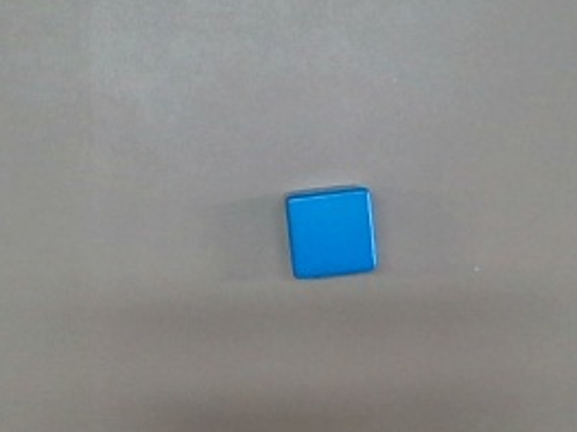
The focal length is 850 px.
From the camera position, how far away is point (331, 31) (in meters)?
0.536

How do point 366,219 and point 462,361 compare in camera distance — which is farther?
point 462,361

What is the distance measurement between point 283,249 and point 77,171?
141 millimetres

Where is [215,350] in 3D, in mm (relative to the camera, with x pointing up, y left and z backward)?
(-89, 48, -554)

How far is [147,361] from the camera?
21.80 inches

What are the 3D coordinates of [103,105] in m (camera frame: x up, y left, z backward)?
(0.069, 0.117, -0.538)

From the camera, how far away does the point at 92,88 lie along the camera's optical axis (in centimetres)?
53.7

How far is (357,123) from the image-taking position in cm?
54.2

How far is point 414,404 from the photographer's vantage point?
55.9 cm

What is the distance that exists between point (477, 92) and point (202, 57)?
0.175 metres

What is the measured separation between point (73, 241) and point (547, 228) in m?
0.307

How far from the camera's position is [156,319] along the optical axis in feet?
1.809

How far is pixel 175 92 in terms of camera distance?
538mm

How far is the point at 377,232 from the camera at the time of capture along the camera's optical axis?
0.548 meters

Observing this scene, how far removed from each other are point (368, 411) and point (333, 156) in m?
0.171

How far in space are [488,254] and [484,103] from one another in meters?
0.097

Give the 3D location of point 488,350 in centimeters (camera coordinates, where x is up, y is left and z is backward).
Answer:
(-8.9, -13.2, -55.7)

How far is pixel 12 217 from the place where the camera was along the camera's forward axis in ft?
1.783

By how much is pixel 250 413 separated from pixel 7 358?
0.165m

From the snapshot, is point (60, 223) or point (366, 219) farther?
point (60, 223)

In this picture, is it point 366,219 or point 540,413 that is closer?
point 366,219
